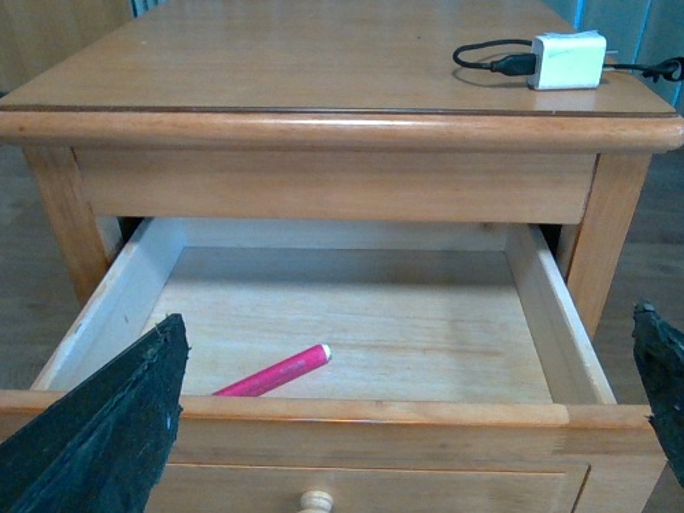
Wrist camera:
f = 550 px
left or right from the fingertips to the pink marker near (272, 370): Left
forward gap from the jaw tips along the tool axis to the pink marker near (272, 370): 0.222 m
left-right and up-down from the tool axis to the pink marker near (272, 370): Left by 0.073 m / down by 0.248 m
